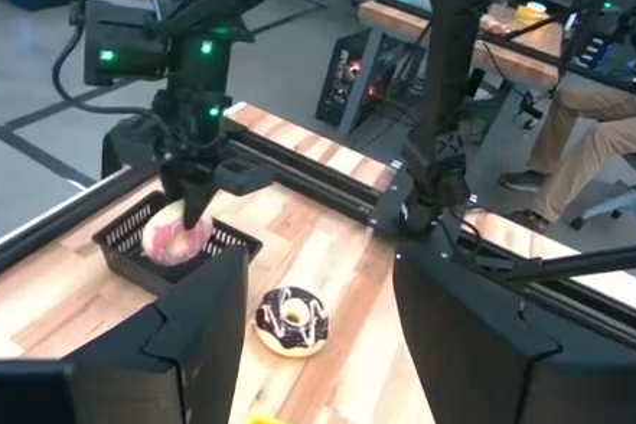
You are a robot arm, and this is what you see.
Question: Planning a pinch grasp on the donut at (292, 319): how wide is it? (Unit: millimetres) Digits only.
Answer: 79

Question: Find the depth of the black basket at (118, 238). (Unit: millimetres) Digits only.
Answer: 536

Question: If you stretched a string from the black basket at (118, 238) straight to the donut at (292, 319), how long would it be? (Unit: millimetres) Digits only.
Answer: 217

